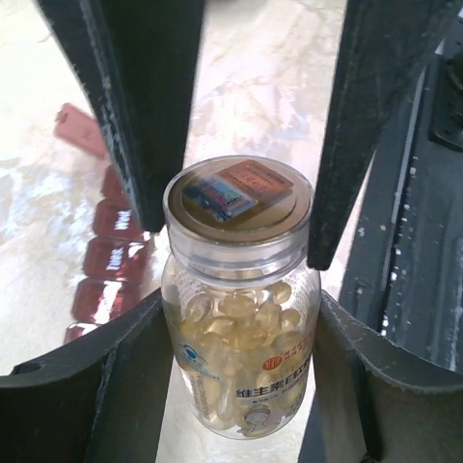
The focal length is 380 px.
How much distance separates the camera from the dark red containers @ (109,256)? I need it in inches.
9.8 in

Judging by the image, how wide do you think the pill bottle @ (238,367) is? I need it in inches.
1.9 in

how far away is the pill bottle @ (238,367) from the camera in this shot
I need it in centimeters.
10.8 cm

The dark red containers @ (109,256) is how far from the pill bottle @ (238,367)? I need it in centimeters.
17.1 cm

